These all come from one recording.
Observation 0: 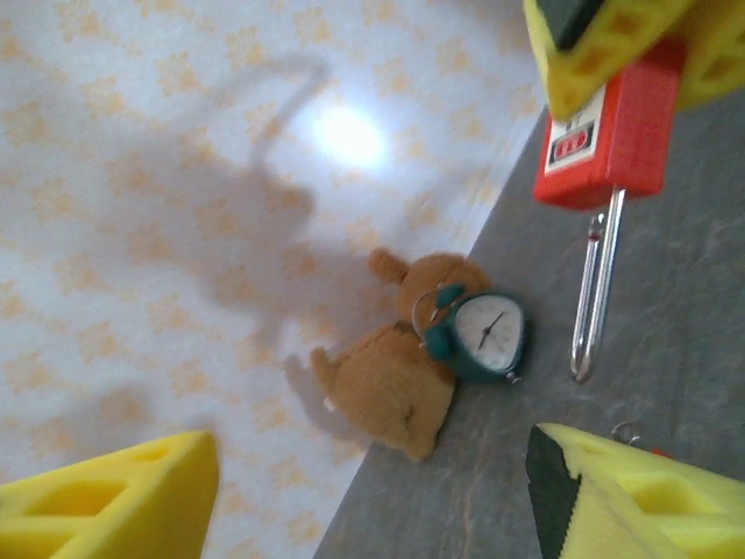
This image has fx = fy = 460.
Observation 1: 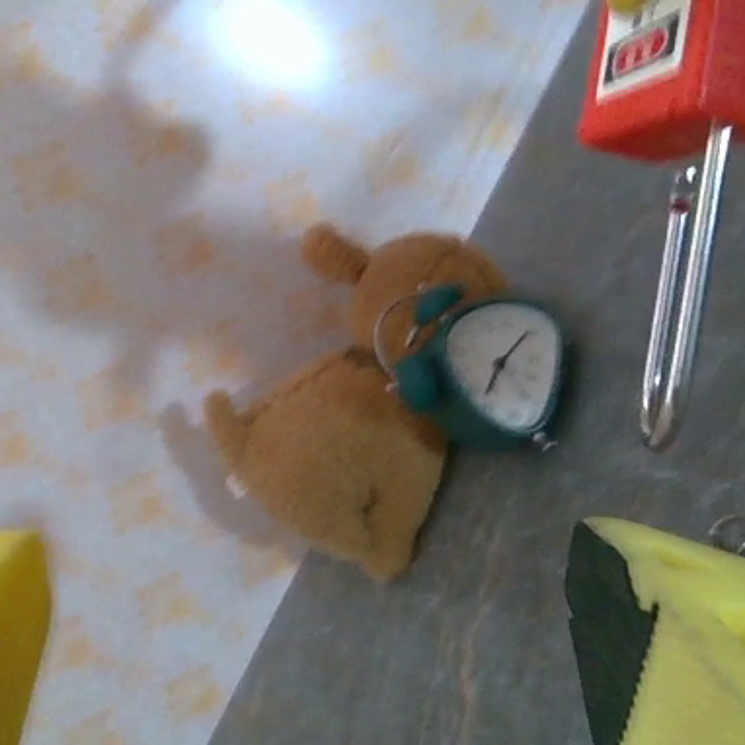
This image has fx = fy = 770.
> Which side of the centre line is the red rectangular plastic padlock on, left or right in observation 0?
right
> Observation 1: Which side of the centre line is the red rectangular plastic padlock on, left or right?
right
